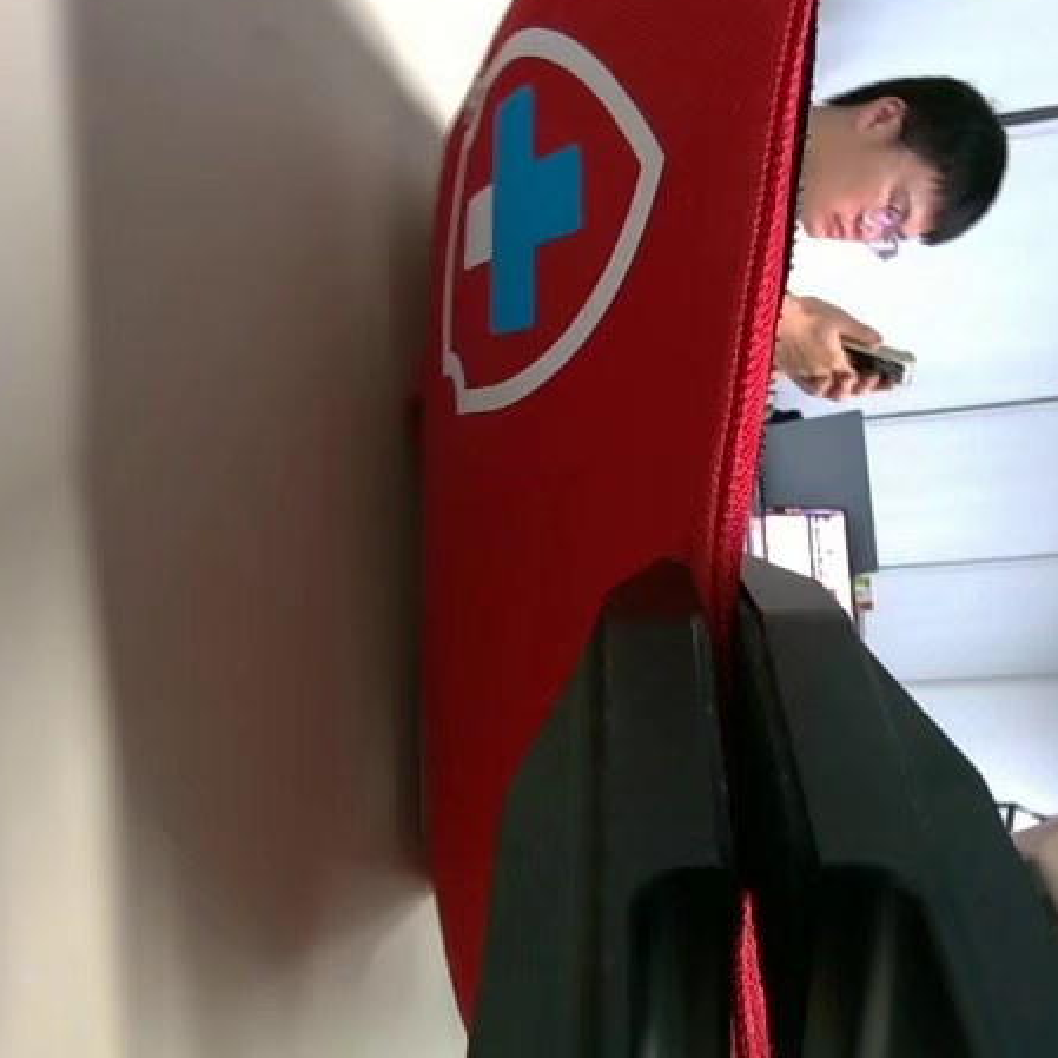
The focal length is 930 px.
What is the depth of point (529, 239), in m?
0.134
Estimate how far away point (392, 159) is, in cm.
19.8
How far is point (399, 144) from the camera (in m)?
0.203
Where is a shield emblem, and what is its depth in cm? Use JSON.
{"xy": [559, 156], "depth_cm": 12.8}
